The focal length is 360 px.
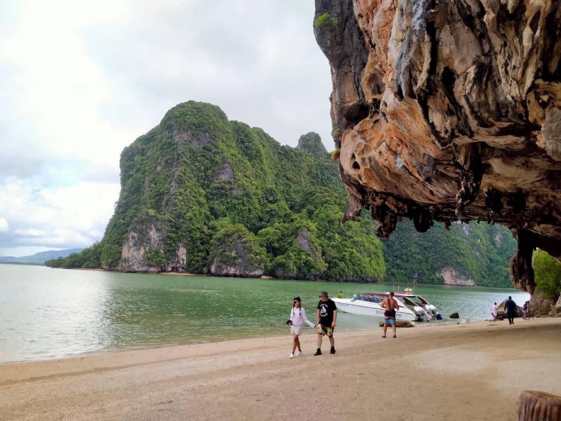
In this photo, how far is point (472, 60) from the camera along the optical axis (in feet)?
15.1

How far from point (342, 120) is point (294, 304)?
6222mm

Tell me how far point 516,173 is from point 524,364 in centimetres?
373

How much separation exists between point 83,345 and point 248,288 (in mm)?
36124

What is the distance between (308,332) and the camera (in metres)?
18.0

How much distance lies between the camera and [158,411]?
5172 mm

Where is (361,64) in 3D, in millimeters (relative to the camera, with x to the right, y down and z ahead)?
(2426, -4388, 10805)

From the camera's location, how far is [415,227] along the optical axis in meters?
13.3

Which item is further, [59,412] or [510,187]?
[510,187]

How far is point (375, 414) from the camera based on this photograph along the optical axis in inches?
183

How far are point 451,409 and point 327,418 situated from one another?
167 centimetres

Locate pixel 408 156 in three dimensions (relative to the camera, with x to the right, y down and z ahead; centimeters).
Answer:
(295, -125, 832)

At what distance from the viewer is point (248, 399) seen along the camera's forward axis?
18.0 feet

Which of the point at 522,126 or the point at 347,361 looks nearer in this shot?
the point at 522,126

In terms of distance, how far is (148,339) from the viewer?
595 inches

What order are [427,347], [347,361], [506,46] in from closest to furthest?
[506,46] → [347,361] → [427,347]

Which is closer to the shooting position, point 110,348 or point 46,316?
point 110,348

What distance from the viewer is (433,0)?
4449mm

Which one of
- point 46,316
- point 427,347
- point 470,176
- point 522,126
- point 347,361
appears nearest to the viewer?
point 522,126

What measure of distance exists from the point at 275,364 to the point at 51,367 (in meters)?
6.40

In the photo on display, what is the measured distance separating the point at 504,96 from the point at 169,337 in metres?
15.1

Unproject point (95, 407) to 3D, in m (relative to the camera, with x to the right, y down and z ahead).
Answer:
(-2.87, 3.04, 5.57)

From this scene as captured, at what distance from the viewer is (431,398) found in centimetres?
526
